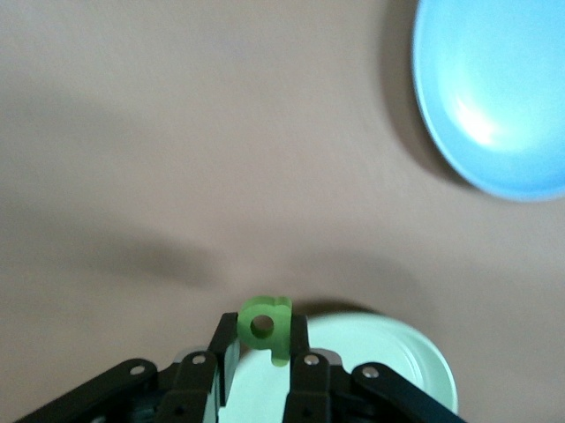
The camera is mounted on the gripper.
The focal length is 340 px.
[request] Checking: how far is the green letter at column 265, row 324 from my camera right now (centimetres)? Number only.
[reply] 15.8
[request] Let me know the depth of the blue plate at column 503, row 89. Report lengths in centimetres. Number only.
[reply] 23.5
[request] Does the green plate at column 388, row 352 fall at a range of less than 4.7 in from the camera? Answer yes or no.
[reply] no
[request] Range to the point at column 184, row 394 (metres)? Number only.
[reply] 0.091
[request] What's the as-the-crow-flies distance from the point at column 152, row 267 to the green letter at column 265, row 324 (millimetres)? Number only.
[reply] 104
